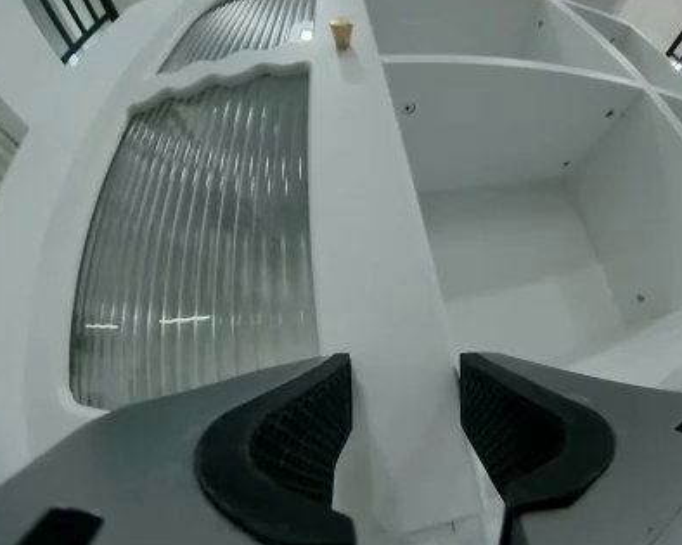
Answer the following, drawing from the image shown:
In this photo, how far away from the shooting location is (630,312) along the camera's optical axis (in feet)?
0.900

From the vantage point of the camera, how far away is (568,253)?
343mm

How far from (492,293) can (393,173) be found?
318 millimetres

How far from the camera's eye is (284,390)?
75 mm

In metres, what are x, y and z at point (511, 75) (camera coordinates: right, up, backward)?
(0.172, 0.205, -0.186)

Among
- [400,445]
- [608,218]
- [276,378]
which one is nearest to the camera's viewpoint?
[276,378]

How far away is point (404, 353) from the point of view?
0.108 metres

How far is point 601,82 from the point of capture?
16.4 cm

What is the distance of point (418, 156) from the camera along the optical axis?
320mm

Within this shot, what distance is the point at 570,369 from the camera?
0.992 ft

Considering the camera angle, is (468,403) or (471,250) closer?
(468,403)

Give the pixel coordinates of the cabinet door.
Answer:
(201, 236)

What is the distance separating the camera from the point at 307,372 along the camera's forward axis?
0.090 m

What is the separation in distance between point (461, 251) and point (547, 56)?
0.454 meters

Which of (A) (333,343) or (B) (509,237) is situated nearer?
(A) (333,343)

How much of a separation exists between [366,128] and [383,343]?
0.109 meters

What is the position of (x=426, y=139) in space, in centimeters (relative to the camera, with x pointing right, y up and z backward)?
(10.4, 16.7, -28.6)

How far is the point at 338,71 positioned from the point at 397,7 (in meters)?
0.406
